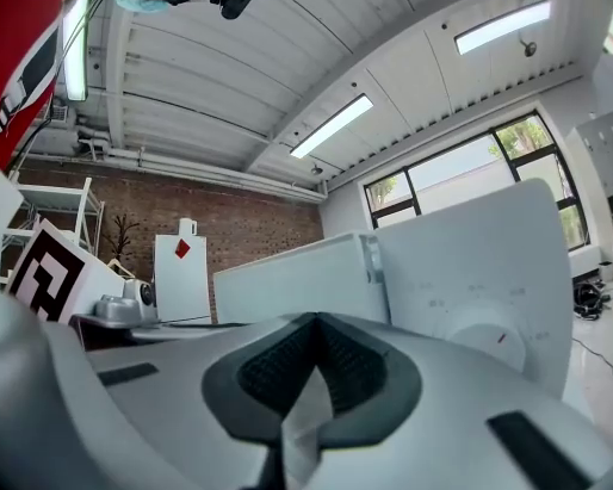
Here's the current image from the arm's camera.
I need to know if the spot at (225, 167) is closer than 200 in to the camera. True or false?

true

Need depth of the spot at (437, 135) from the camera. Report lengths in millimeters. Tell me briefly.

The z-distance from the camera to the spot at (437, 135) is 2107 mm.

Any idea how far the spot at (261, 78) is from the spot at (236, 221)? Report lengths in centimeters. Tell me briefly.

Measured point to point, the spot at (261, 78) and the spot at (236, 221) are 199.9 cm apart.

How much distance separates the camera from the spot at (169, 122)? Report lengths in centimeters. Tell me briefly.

The spot at (169, 122) sits 160.7 cm from the camera.

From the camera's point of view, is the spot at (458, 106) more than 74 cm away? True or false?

true

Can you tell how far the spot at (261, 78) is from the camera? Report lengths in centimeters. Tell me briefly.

The depth of the spot at (261, 78) is 135.1 cm.

